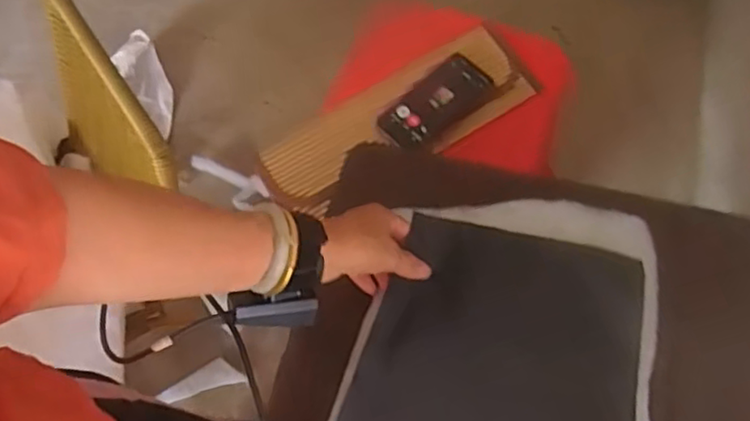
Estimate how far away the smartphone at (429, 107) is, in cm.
87.6
